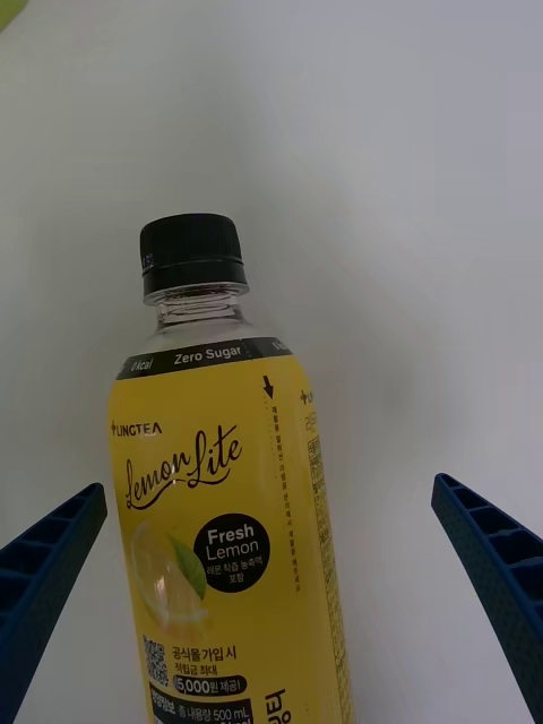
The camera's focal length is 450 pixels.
**Question:** depth from camera for the point at (391, 65)
Report lengths in m. Roughly is fine.
**Answer:** 0.18

**Question:** depth from camera for the point at (253, 655)
Report lengths in m. Roughly is fine.
**Answer:** 0.11

**Question:** depth from camera for the point at (146, 574)
Report lengths in m. Roughly is fine.
**Answer:** 0.12

**Question:** depth from camera for the point at (416, 533)
Report lengths in m. Roughly is fine.
**Answer:** 0.18

